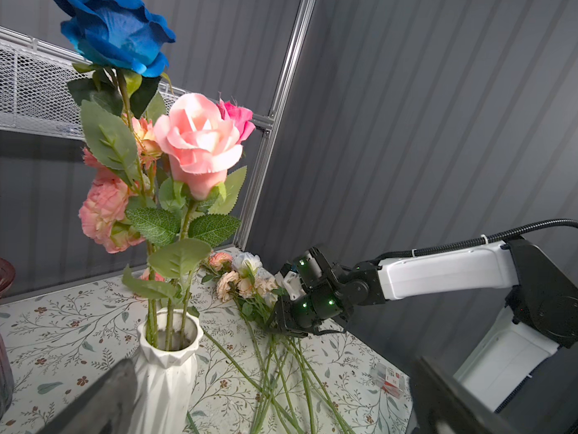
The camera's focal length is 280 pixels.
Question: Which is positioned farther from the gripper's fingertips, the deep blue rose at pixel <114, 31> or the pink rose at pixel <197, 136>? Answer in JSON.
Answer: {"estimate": "deep blue rose"}

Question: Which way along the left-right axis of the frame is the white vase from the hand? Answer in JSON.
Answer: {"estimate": "left"}

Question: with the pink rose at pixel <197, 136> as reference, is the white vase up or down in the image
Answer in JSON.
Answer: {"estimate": "down"}

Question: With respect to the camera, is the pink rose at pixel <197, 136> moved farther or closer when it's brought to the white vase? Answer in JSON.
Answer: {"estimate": "farther"}

